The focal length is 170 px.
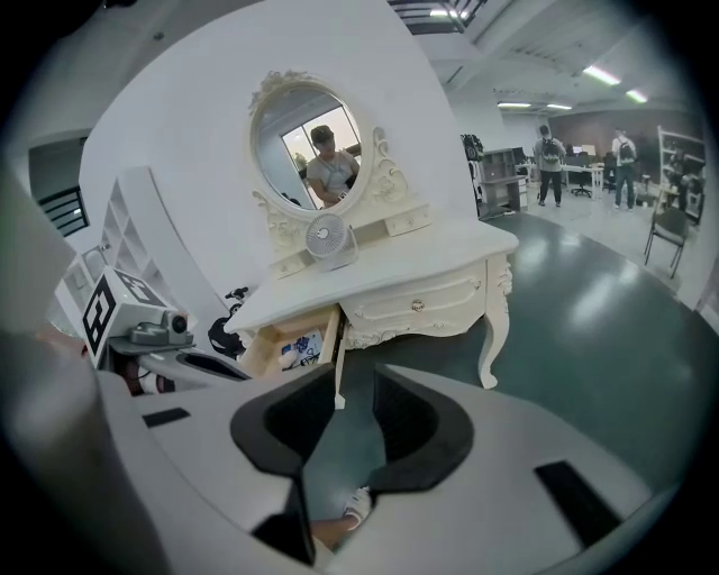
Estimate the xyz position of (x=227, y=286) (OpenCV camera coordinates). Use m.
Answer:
(-0.862, 0.015, 0.961)

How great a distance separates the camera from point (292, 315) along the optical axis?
1.560ft

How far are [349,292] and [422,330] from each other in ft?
0.80

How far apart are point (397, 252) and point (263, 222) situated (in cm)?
65.4

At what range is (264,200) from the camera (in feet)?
2.20

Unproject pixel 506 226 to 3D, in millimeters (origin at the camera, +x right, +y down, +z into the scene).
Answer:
(2330, -921, 2103)

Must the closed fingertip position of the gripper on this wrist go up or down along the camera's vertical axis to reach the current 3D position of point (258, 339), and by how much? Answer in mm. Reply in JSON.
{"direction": "down", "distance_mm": 139}

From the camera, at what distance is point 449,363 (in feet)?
2.84

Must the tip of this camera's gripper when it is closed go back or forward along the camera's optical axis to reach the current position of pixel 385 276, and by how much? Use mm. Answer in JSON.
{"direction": "forward", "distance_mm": 294}

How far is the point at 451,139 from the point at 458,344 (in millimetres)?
1085

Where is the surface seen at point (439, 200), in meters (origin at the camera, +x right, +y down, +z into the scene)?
(0.360, -0.372, 0.663)

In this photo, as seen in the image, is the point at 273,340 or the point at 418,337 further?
the point at 418,337

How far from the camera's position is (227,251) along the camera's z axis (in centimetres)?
83.4

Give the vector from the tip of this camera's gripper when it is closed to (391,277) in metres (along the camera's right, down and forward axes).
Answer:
(0.084, -0.069, 0.284)

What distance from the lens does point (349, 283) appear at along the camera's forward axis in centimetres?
44.7

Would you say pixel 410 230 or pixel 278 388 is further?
pixel 410 230

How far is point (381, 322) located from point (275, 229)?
25.34 inches

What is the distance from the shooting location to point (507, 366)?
670 millimetres

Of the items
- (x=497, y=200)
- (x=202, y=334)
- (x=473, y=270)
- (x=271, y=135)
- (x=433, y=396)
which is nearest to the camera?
(x=433, y=396)

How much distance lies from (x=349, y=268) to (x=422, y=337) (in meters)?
0.84

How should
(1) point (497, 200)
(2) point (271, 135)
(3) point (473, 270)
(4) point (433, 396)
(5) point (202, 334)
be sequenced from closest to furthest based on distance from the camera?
(4) point (433, 396), (3) point (473, 270), (2) point (271, 135), (5) point (202, 334), (1) point (497, 200)

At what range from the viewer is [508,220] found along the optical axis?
221.9 cm

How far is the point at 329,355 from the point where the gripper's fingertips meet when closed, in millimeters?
290

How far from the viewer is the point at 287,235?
29.72 inches

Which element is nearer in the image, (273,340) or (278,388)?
(278,388)

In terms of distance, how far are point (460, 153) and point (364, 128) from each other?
1.350ft

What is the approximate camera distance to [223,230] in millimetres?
774
